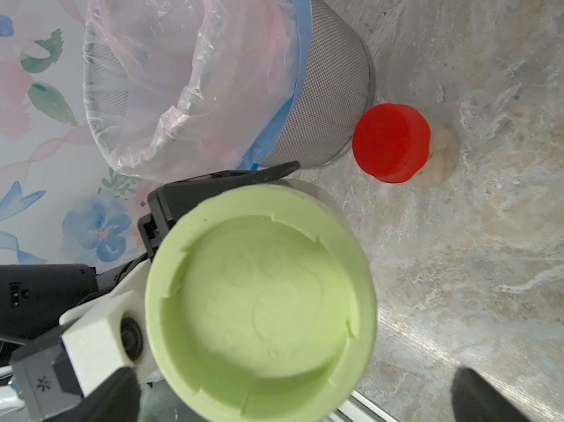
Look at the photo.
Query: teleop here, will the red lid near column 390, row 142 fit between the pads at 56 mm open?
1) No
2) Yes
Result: 1) No
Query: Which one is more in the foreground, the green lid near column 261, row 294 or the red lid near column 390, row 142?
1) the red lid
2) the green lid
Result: 2) the green lid
